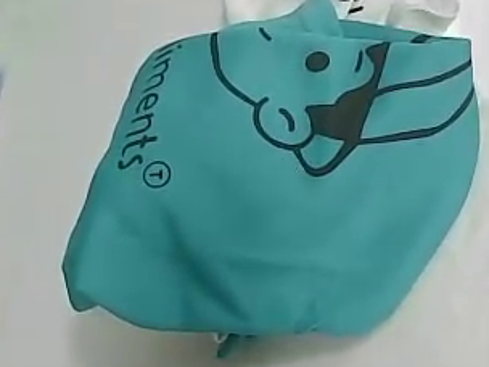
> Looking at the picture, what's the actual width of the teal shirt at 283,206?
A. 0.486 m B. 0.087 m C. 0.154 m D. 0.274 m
C.
